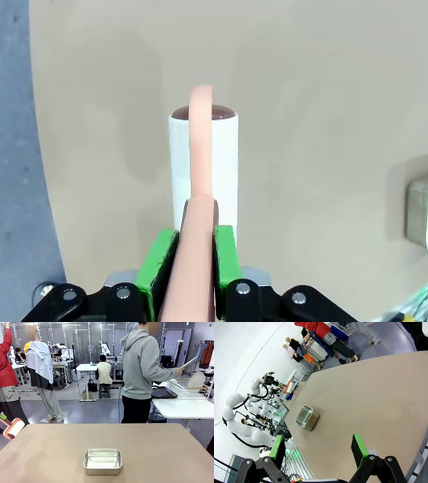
What's the depth to the table at (315, 90)? Answer: About 17.1 inches from the camera.
For this image, determine the depth of the spot at (74, 221). Answer: It's about 12.8 inches away.
Estimate the distance between the camera and the spot at (421, 149). Answer: Approximately 21.4 inches.
Would you say the spot at (152, 48) is behind the spot at (22, 172), depth-wise, from the camera's view? (Y/N) Answer: N
The spot at (252, 2) — depth? Answer: The spot at (252, 2) sits about 15.3 inches away.
So how far away from us is the spot at (257, 315) in this picture? Answer: 3.8 inches.
